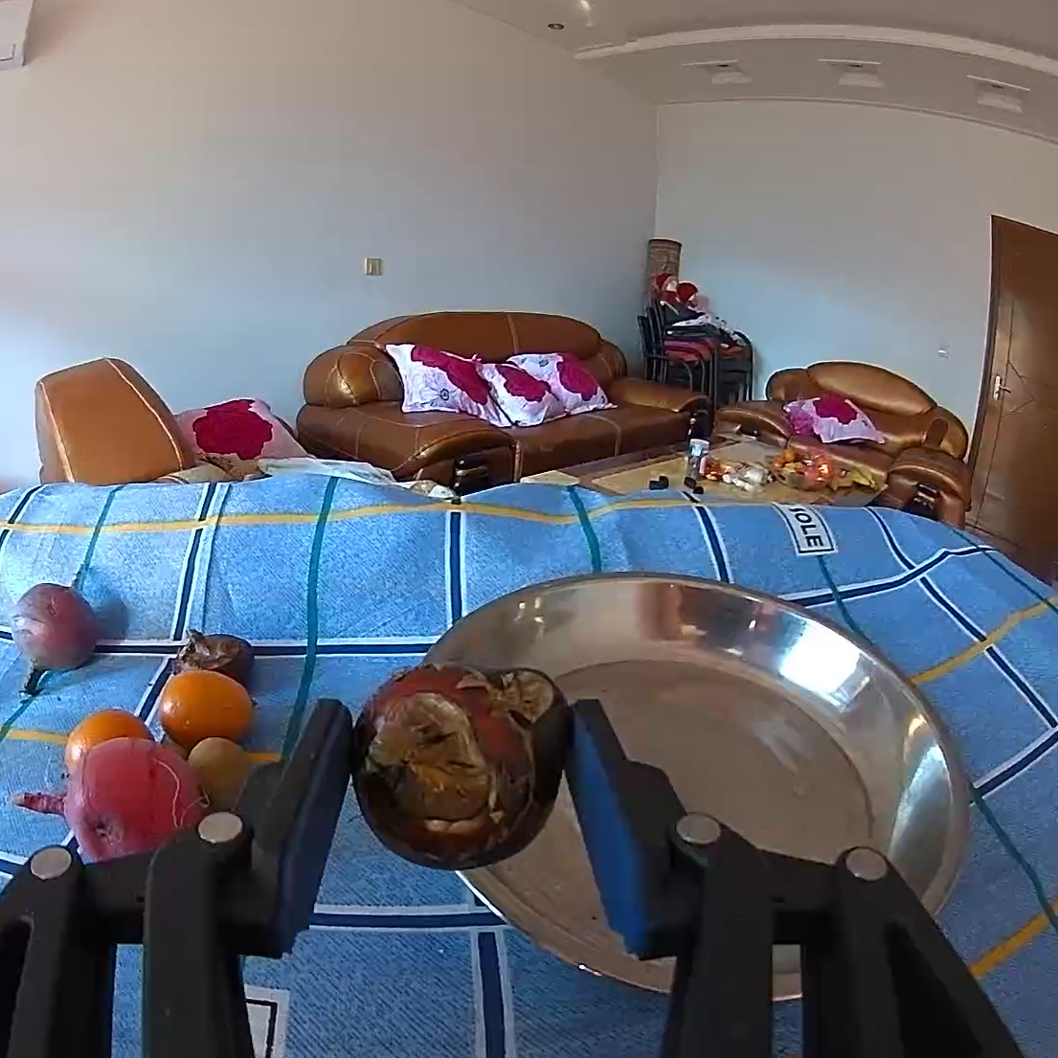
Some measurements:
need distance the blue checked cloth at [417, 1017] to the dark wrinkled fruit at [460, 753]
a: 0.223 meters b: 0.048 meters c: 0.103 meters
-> c
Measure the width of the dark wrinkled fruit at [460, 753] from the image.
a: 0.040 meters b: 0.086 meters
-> a
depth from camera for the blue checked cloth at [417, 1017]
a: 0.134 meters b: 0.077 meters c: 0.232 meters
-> a
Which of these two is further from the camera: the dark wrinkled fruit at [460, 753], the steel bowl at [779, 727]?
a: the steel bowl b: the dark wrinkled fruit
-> a
